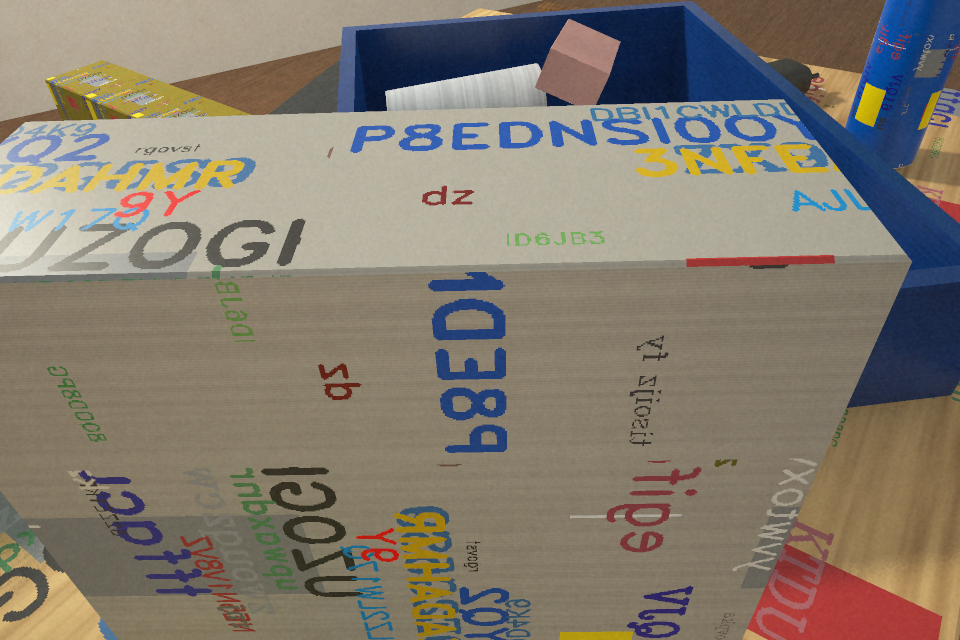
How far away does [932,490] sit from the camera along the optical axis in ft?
1.02

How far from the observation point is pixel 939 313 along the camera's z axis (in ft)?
1.02

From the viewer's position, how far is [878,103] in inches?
19.50

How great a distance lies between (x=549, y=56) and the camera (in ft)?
1.52

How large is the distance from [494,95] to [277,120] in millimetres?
368

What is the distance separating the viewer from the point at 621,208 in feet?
0.39

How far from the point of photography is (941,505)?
1.000ft

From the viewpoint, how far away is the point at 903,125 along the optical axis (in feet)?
1.63

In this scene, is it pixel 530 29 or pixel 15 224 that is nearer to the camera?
pixel 15 224

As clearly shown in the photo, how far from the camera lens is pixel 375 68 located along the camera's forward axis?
59.7 centimetres

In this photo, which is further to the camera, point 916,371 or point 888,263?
point 916,371

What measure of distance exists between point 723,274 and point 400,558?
0.324ft

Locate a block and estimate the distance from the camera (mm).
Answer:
(578, 64), 463 mm

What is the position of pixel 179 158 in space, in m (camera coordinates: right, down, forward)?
(-0.059, -0.032, 0.138)

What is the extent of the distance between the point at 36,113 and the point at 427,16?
160.2 centimetres

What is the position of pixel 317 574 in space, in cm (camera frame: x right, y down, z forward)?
(-3.8, 6.0, 16.6)

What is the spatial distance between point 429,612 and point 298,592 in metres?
0.03

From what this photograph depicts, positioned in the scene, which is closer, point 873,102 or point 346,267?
point 346,267
